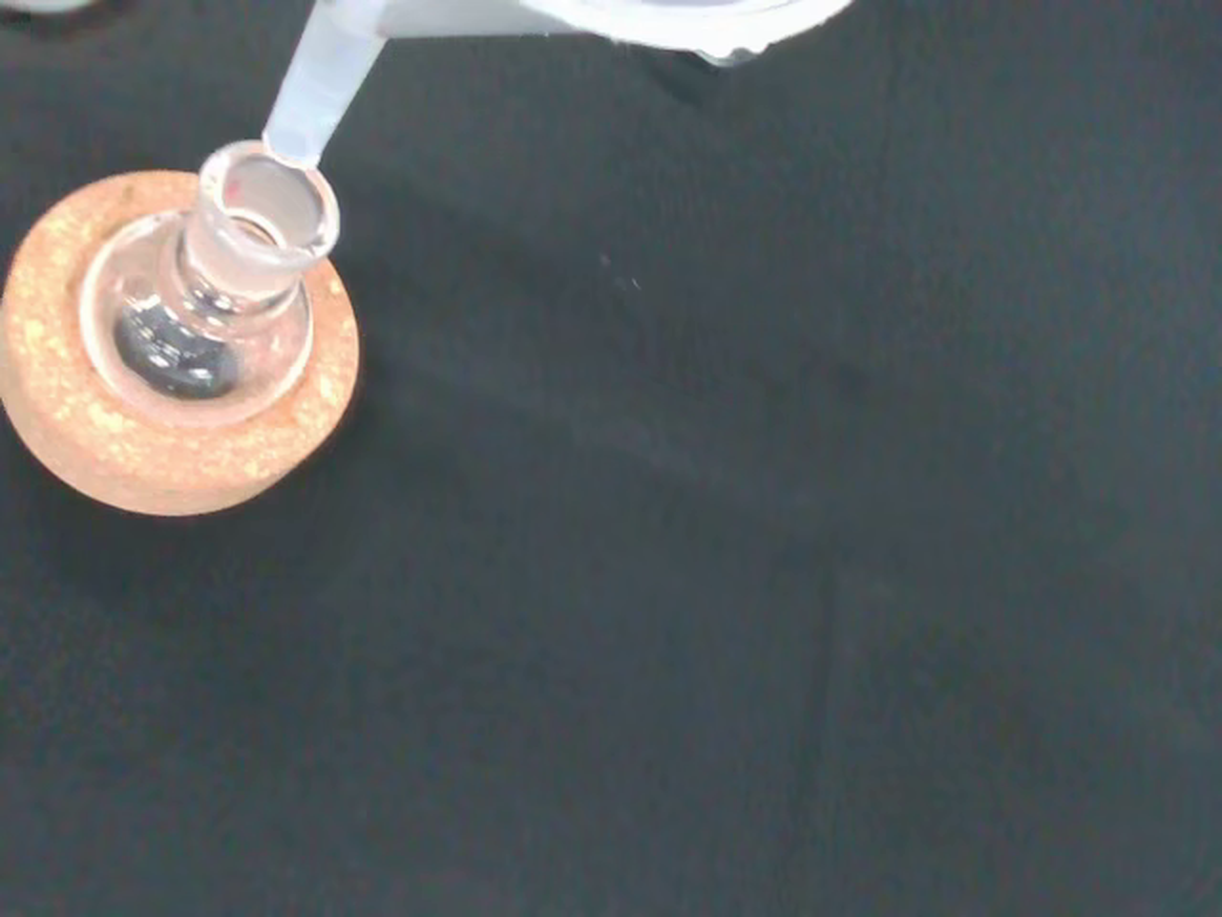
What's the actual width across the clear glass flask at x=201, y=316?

1.8 inches

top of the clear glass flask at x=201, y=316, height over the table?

3.6 inches

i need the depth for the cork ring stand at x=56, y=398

9.9 inches

